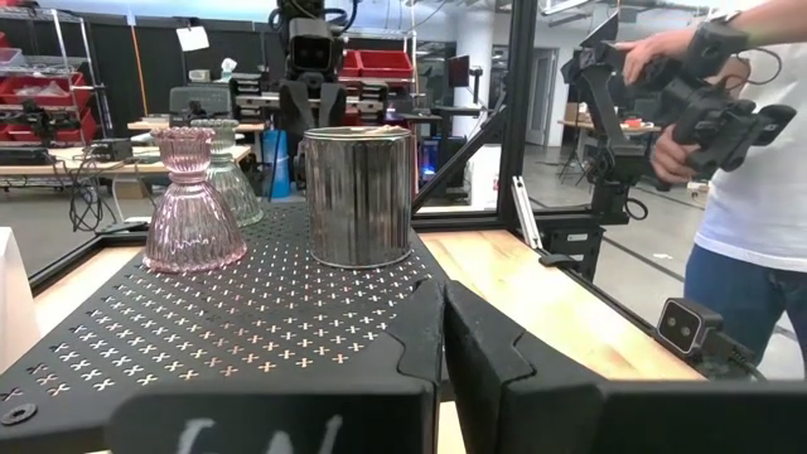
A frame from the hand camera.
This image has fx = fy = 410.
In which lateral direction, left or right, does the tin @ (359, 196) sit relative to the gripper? left
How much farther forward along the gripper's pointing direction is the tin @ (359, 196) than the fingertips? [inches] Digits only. 6.3
